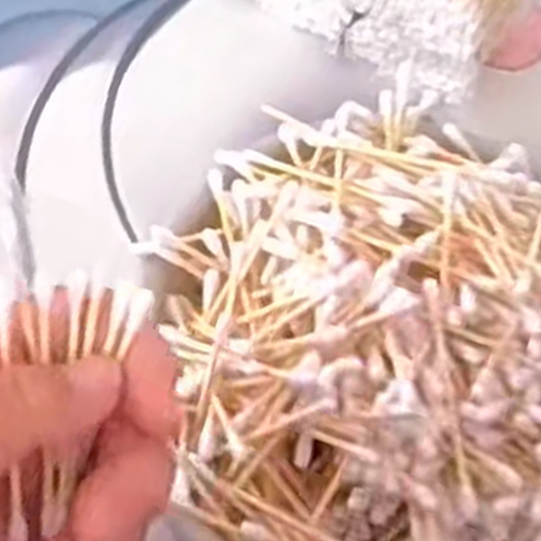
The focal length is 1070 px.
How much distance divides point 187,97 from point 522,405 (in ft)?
0.713

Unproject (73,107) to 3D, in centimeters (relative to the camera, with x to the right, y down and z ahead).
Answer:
(-8.9, -7.3, 47.2)

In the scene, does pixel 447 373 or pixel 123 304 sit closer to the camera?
pixel 123 304

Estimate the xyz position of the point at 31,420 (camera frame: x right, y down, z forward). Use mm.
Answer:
(-55, 35, 249)

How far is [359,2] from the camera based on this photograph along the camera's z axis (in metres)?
0.470

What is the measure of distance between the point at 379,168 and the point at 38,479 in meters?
0.166

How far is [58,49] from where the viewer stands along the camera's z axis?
486 millimetres

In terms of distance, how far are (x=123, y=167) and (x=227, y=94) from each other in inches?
2.50

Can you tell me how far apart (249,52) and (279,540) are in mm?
245

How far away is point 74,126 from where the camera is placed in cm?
46.8

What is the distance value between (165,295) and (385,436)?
0.090 m

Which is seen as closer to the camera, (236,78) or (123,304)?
(123,304)

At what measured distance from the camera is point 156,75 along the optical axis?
48.8 centimetres

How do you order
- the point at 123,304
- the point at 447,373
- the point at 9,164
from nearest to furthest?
the point at 123,304, the point at 447,373, the point at 9,164

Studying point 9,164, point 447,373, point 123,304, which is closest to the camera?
point 123,304

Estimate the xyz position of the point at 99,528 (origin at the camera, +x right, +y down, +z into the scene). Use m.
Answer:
(-0.041, 0.060, 0.257)

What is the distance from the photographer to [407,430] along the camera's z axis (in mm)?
330

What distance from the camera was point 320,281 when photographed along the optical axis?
0.348 meters

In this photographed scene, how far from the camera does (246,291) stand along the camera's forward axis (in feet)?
1.202

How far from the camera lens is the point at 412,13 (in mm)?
456

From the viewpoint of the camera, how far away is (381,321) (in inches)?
13.33

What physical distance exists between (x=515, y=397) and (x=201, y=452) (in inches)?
3.81
